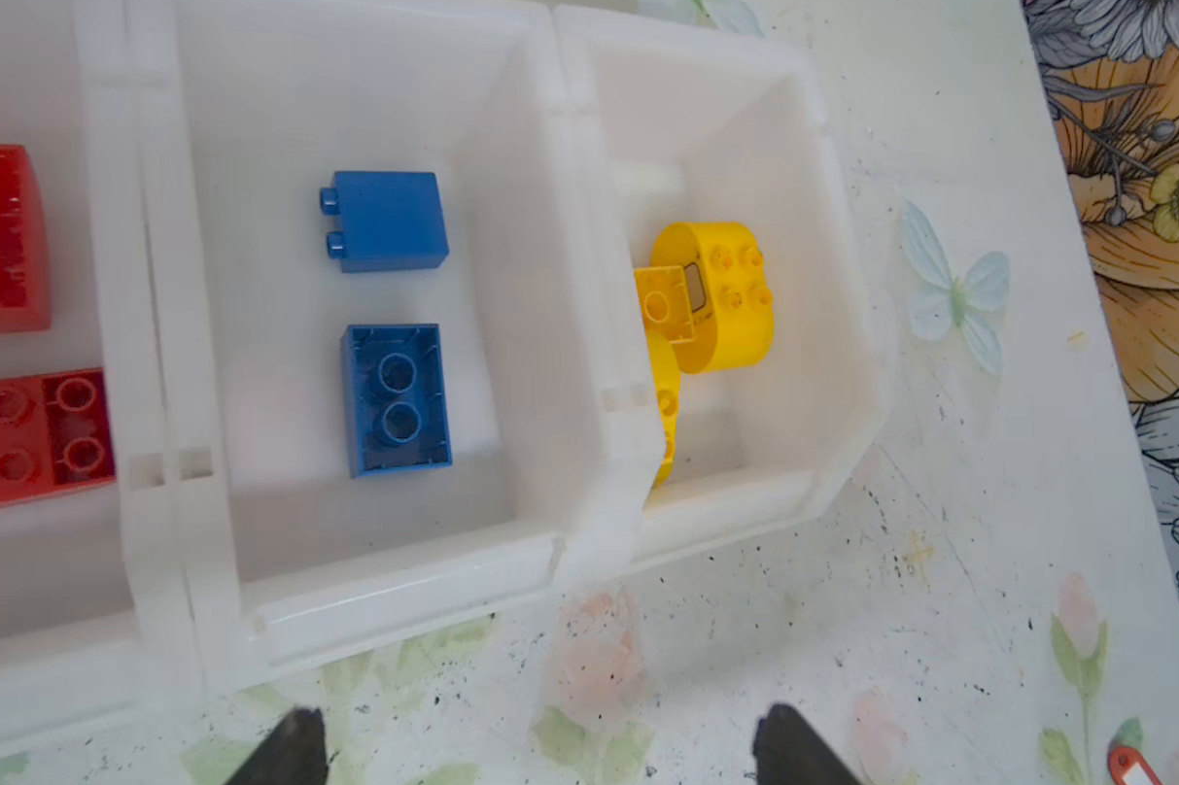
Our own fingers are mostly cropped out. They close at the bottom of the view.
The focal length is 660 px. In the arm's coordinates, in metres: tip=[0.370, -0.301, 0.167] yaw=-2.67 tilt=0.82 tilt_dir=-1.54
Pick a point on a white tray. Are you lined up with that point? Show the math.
White tray: at (403, 611)
Where the gripper would land, going straight down: (376, 656)
Error right in the picture: about 0.006 m
Error up in the picture: about 0.012 m
Picture right, in the arm's axes = (cos(yaw), sin(yaw)) = (cos(-2.67), sin(-2.67)) = (-0.891, -0.454)
Picture up, in the arm's axes = (-sin(yaw), cos(yaw)) = (0.454, -0.891)
Move = error right * picture right + error up * picture up = 0.006 * (-0.891, -0.454) + 0.012 * (0.454, -0.891) = (0.000, -0.013) m
Goal = tip + move = (0.370, -0.301) + (0.000, -0.013) = (0.370, -0.314) m
Length of the move = sqrt(0.000^2 + (-0.013)^2) = 0.013 m
Lined up (within 0.02 m)? 0.013 < 0.02, so yes
